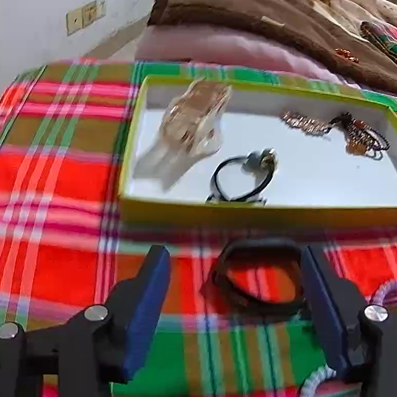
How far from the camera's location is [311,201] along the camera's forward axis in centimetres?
25.0

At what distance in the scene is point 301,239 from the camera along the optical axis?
8.94 inches

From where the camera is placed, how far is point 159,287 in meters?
0.111

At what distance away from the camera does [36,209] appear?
0.216 metres

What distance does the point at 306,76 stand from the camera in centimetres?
47.3

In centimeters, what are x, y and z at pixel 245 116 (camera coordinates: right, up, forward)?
(4.8, 8.4, 31.2)

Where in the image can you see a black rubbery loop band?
(257, 280)

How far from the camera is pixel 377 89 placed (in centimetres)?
48.0

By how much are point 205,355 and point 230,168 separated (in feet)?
0.504

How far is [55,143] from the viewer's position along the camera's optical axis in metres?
0.261

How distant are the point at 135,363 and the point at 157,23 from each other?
1.797ft

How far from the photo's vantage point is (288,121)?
31.0 centimetres

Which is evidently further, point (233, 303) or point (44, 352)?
point (233, 303)

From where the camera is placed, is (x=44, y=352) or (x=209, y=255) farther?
(x=209, y=255)

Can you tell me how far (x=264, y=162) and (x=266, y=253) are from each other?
80 mm

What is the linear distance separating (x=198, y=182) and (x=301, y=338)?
0.463 ft

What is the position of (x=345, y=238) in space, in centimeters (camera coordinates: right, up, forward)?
(11.6, -3.4, 23.1)
